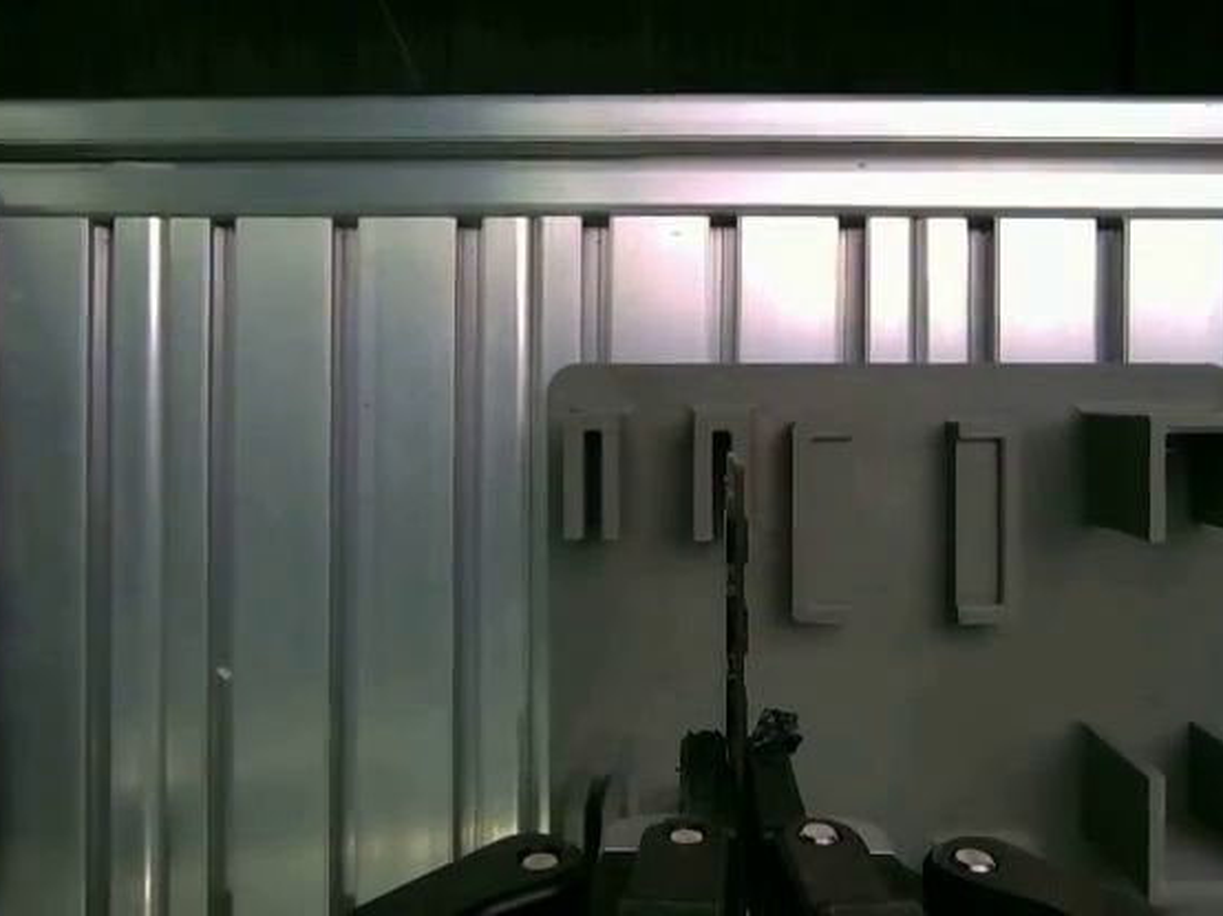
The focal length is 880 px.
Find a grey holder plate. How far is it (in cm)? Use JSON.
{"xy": [996, 552], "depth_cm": 25.0}
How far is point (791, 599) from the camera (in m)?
0.253
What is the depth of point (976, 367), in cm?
26.0
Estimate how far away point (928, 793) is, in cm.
26.1
